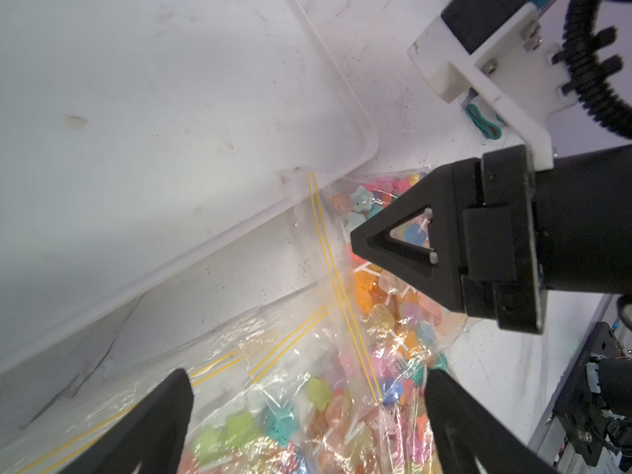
point <345, 321> or point <252, 361> nearer to camera
Point <252, 361> sits closer.
Please identify which of point <230, 313> and point <117, 334> is nearest the camera.
I'd say point <117, 334>.
Could you estimate how far point <558, 198> is from the camera? Answer in centimeters.
The depth is 11.0 centimeters.
